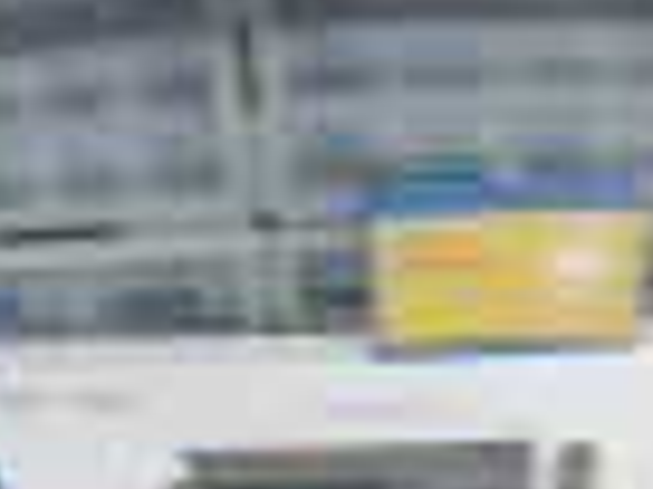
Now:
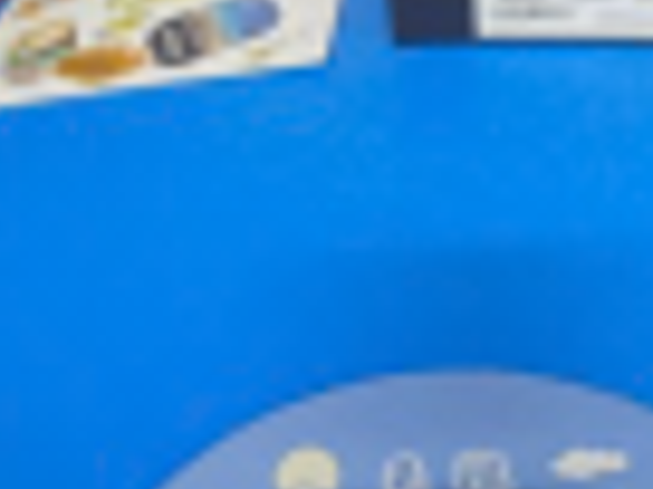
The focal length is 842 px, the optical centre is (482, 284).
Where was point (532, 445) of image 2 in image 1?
out of view
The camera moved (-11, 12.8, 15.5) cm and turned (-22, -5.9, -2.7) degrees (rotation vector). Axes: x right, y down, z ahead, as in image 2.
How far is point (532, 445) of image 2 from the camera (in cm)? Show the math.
In image 1: out of view, so can't triangulate
Depth: about 22.8 cm
